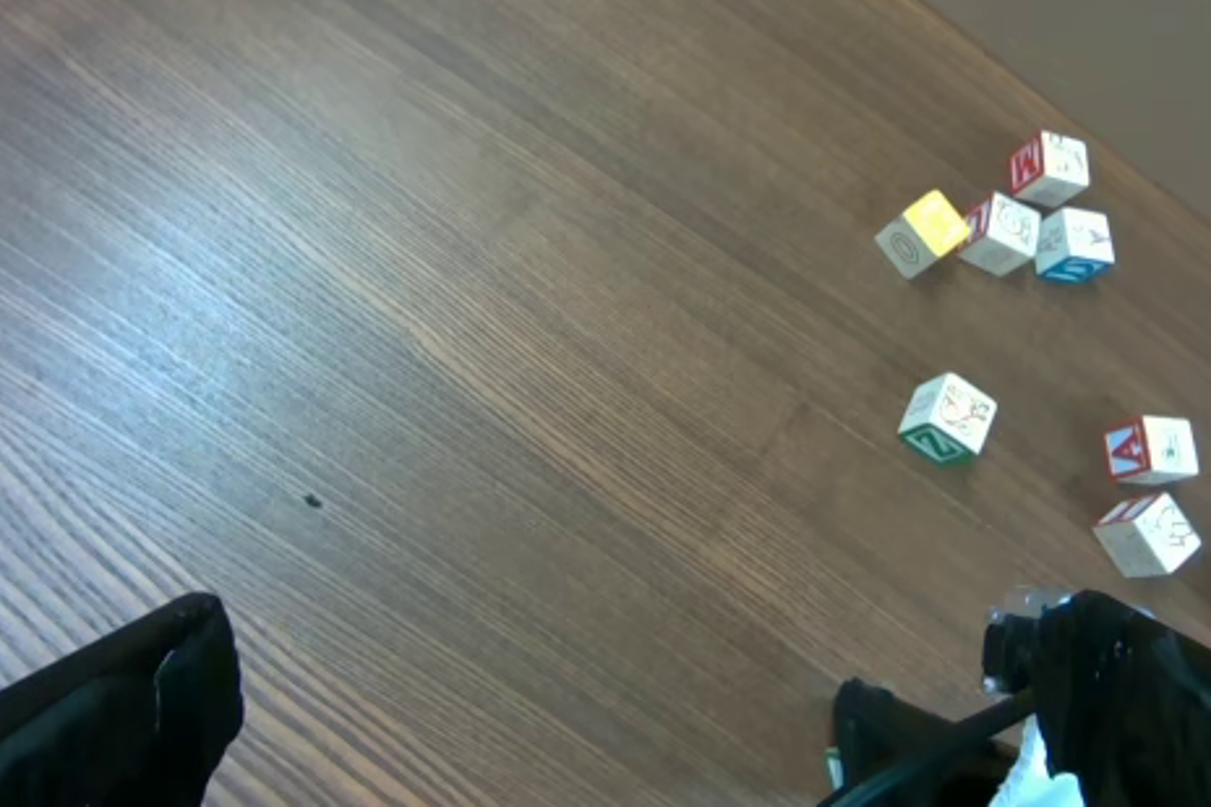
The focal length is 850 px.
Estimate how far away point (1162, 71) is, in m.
0.491
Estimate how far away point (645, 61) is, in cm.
46.2
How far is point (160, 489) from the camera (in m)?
0.327
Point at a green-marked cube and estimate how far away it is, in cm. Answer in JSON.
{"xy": [953, 411], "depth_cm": 40.4}
